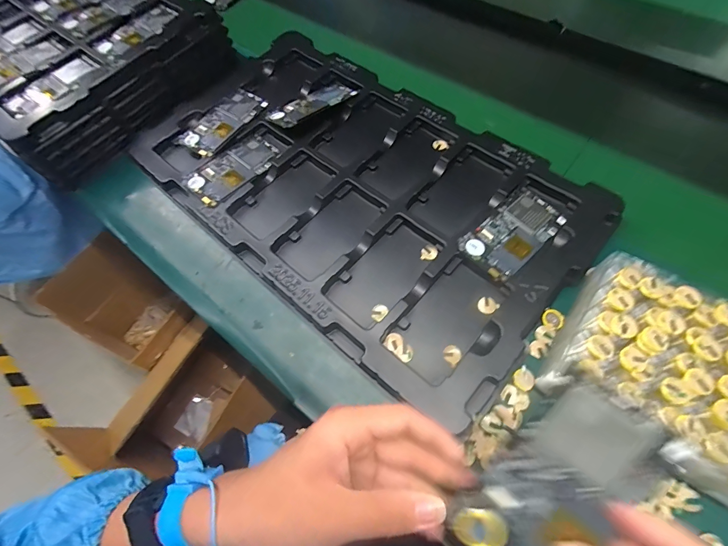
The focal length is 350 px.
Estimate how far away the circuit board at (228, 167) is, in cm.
46.3
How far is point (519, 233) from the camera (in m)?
0.388
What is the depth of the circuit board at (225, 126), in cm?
50.3
